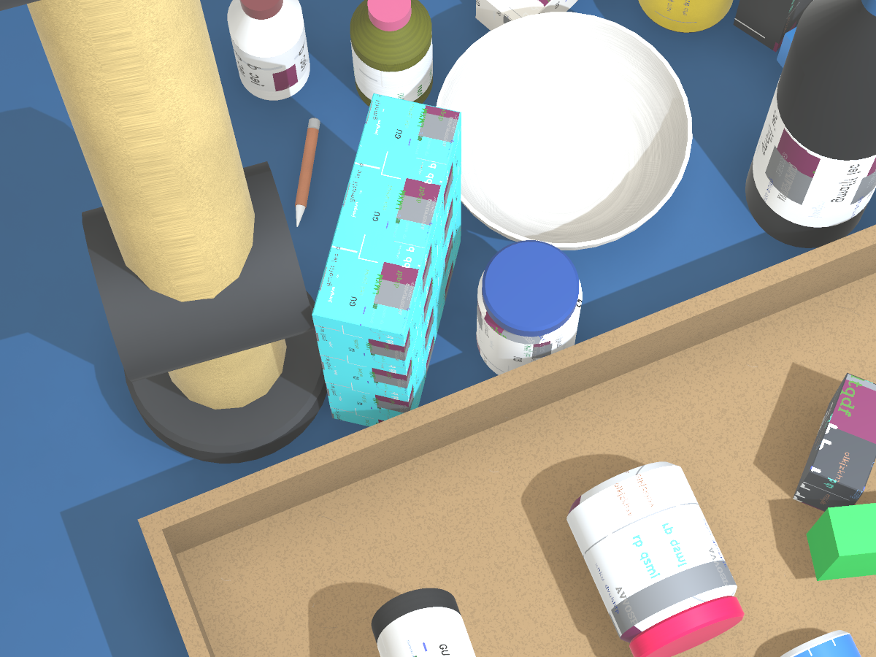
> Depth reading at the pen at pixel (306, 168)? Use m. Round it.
1.5
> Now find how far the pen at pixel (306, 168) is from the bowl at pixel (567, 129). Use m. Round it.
0.2
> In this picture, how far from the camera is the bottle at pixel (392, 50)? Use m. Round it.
1.4
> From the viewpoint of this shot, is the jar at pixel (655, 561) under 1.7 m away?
yes
